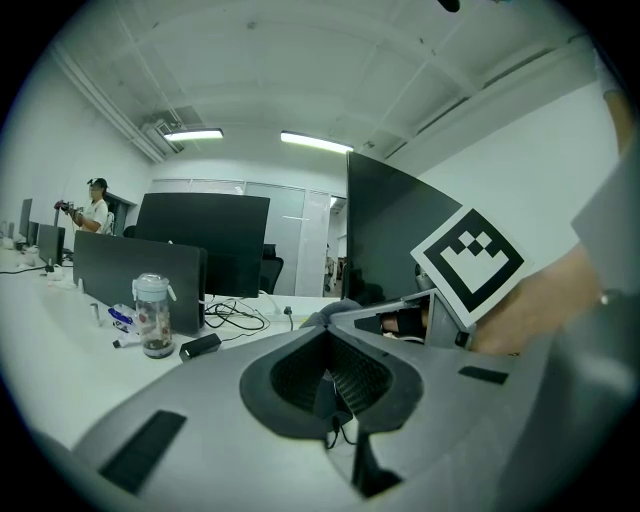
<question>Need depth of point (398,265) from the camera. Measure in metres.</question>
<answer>0.249 metres</answer>
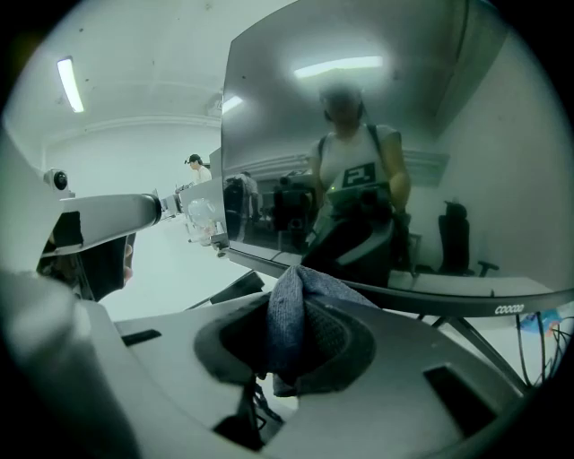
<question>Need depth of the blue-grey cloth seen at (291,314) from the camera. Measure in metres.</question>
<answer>0.074 metres</answer>
